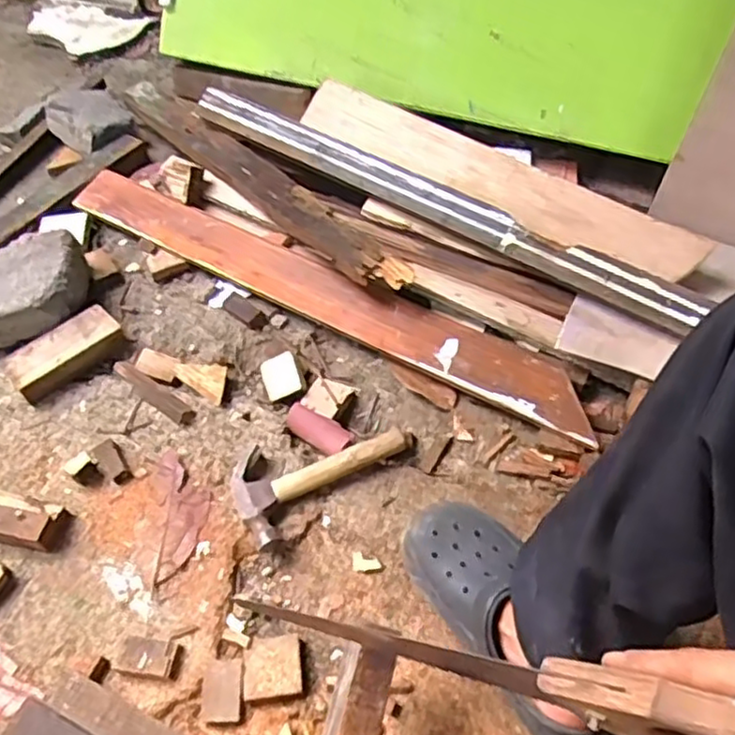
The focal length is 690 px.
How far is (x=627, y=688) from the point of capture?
0.33 meters

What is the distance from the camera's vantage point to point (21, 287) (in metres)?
0.94

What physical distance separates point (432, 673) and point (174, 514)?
0.35m

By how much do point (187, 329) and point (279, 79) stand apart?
49.0 cm

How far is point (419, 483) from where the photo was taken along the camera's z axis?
0.84 meters

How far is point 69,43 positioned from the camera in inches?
55.69

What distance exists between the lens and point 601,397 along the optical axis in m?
0.90

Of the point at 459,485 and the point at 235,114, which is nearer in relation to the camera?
the point at 459,485

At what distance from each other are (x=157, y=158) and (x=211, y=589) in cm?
77.6

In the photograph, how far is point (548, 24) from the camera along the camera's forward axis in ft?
3.52

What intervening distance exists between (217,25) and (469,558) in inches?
38.18

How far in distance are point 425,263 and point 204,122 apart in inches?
17.58

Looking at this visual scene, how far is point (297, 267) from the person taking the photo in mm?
1003

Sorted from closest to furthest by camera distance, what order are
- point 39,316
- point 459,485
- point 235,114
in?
point 459,485
point 39,316
point 235,114

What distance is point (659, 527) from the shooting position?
457mm

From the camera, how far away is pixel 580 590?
21.22 inches

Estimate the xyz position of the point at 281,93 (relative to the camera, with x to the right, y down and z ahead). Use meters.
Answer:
(-0.149, -0.478, 1.206)

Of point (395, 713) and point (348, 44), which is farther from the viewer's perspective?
point (348, 44)

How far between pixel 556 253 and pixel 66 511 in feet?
2.29

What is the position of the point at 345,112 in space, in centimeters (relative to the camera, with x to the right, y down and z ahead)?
(-3.4, -39.0, 106.2)

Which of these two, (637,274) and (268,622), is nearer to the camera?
(268,622)

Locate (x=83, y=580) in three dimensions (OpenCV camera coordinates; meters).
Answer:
(-0.326, 0.245, 0.797)

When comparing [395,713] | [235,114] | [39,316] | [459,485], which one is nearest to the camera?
[395,713]
